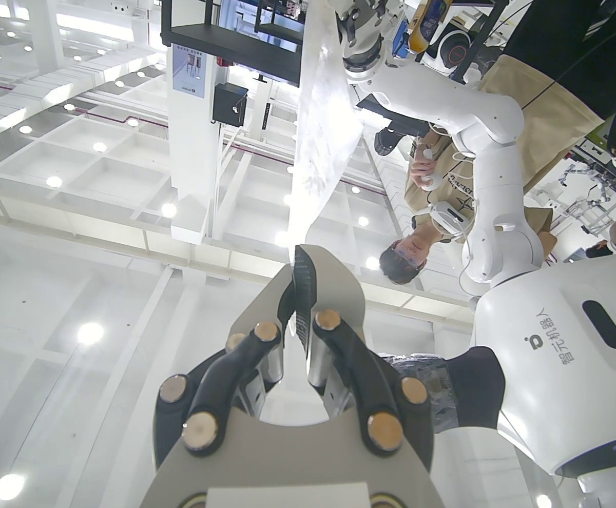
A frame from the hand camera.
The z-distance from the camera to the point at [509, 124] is 0.407 m.
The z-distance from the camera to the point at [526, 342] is 0.343 m.
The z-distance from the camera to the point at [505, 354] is 0.373 m.
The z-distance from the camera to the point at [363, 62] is 0.332 m.
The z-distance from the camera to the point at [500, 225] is 0.431 m.
